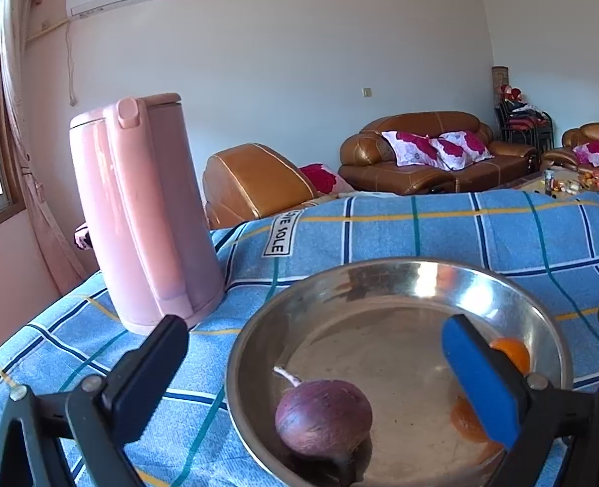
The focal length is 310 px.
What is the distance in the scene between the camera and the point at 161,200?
20.2 cm

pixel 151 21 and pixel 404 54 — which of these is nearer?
pixel 151 21

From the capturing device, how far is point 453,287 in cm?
25.2

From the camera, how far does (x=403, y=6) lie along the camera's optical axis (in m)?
2.47

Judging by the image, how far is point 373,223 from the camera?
34.3cm

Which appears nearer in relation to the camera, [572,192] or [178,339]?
[178,339]

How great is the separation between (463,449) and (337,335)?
0.477 feet

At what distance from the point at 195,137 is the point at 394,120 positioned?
1.77 m

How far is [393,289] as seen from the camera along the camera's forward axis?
27.9cm

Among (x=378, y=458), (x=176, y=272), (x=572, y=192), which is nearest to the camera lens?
(x=378, y=458)

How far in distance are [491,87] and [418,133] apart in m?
2.17

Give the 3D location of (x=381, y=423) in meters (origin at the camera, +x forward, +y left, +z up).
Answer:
(0.167, -0.051, -0.117)

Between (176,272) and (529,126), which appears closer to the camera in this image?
(176,272)

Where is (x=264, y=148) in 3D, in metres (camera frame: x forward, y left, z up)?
(1.418, 0.170, 0.456)

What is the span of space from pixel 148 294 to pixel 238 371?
140mm

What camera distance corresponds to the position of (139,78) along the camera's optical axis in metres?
1.81

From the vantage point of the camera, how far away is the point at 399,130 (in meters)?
2.54

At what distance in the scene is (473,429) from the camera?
0.14 metres

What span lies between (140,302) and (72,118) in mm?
2316

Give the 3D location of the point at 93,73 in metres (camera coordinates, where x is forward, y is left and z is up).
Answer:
(1.635, 1.573, 1.241)

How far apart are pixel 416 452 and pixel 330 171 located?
198.0 centimetres

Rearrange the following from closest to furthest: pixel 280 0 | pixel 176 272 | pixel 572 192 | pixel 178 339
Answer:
pixel 178 339, pixel 176 272, pixel 572 192, pixel 280 0

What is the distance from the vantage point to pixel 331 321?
0.883 ft
